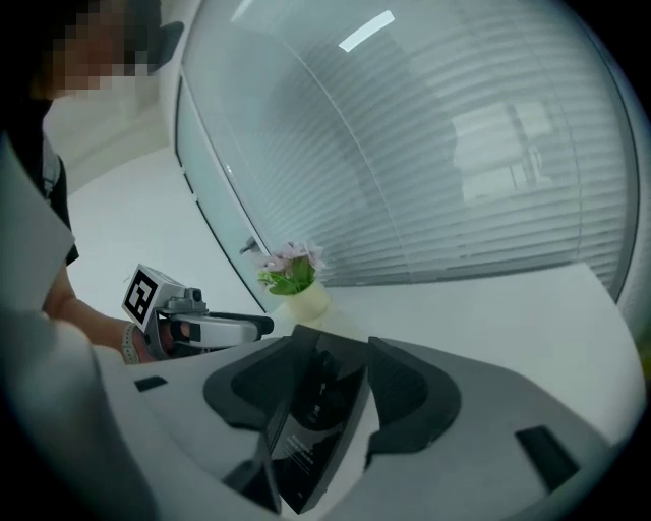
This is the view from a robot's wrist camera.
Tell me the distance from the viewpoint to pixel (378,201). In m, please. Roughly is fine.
It's about 0.30 m away.
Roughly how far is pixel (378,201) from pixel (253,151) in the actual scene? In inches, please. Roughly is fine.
It comes to 17 in.
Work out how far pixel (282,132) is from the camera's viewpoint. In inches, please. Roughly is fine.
Approximately 13 in.
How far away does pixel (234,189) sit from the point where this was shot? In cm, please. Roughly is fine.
It's 59 cm away.
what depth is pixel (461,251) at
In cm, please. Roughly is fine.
That's 25 cm.
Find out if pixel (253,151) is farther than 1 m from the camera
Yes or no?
No
